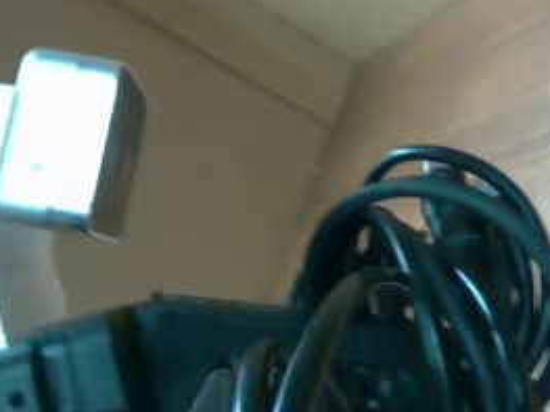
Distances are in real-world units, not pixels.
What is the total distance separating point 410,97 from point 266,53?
25.2 cm

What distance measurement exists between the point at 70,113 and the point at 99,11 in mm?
808

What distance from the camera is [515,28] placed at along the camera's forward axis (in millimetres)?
660

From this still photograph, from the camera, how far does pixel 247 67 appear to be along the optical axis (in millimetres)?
954

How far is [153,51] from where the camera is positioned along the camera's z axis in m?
0.917

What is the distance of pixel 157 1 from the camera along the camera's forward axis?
36.40 inches

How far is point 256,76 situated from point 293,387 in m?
0.897

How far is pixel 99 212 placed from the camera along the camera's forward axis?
157 mm

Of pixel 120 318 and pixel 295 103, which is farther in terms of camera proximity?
pixel 295 103

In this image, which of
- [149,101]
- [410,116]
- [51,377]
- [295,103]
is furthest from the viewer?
[295,103]

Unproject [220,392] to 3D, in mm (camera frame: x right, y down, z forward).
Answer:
(-7, 23, 85)

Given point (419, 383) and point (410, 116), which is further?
point (410, 116)

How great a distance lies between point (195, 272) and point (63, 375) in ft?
2.528

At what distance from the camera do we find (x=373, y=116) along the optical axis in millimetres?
879

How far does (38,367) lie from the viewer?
13.1 centimetres

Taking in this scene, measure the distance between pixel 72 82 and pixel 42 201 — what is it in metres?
0.028

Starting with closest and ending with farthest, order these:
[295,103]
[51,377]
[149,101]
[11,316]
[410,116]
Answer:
[51,377] < [11,316] < [410,116] < [149,101] < [295,103]

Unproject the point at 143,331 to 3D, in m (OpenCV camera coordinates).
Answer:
(-0.029, 0.027, 0.149)

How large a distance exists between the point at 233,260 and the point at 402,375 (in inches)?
30.21

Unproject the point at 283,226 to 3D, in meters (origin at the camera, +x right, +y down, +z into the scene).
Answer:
(0.011, 0.028, 0.949)

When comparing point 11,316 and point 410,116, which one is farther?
point 410,116

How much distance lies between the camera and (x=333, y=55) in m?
0.998

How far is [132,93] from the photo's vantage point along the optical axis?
164 mm
